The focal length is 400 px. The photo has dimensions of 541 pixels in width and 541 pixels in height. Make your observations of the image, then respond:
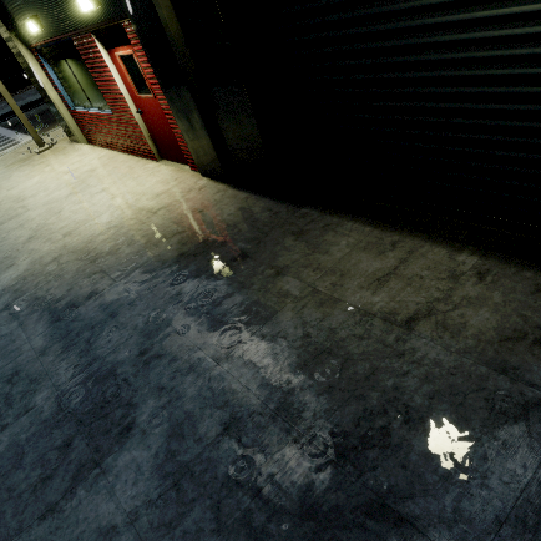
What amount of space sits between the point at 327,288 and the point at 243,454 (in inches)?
72.7

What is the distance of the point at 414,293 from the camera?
3599 mm

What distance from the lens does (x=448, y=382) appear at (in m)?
2.78

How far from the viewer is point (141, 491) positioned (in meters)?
2.89

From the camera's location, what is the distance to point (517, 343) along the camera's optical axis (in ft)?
9.32

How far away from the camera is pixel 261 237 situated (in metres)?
5.26

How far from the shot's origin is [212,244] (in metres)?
5.51

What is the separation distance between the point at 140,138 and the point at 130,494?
816 centimetres

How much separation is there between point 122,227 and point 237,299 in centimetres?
341

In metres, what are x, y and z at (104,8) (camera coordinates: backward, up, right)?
(-7.16, 4.15, -2.63)

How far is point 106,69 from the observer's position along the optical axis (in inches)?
337

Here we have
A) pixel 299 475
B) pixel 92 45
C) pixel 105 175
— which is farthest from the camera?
pixel 105 175

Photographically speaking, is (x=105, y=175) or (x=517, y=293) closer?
(x=517, y=293)

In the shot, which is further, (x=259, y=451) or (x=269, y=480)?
(x=259, y=451)

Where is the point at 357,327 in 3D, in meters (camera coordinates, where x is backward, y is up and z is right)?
(-3.50, -0.52, 0.79)

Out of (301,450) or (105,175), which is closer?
(301,450)

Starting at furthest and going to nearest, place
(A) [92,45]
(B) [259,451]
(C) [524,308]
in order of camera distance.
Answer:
(A) [92,45]
(C) [524,308]
(B) [259,451]

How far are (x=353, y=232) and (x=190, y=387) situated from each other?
253cm

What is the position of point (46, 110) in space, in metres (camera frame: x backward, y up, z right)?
(-22.77, 8.11, -11.48)

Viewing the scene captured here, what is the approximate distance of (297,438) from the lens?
282 cm

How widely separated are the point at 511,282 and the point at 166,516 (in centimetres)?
332

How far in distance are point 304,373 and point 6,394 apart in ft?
10.8

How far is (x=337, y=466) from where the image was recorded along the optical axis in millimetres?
2549
